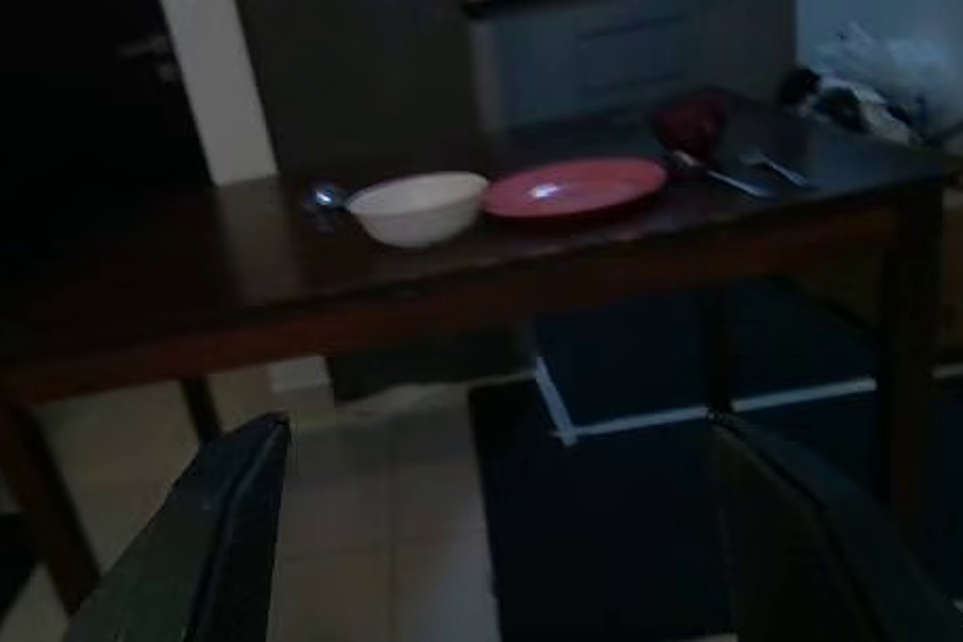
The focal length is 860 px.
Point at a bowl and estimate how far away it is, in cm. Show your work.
Location: (398, 222)
Edge pixels: (359, 219), (480, 202)
Apparent size = sqrt((480 - 359)**2 + (219 - 202)**2) = 122 px
Real size ~ 12.4 cm
Distance from the camera = focal length * real size / apparent size = 860 * 12.4 / 122 = 87.4 cm
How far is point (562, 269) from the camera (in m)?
0.80
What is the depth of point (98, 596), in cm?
7.4
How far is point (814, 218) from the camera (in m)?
0.78
